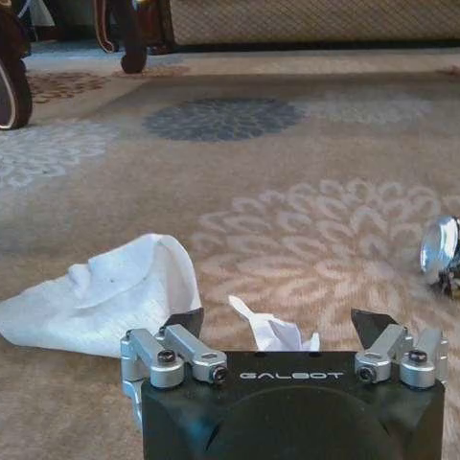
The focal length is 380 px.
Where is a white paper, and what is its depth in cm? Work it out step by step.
Location: (131, 287)
Opposite edges: (26, 345), (191, 263)
Size in the image = sqrt((191 - 26)^2 + (345 - 263)^2) = 184 px
True size: about 15.2 cm
Depth = focal length * true size / size in the image = 380 * 15.2 / 184 = 31.4 cm
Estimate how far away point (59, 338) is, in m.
0.297
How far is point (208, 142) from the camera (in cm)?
73.2
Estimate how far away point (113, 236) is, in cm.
45.5
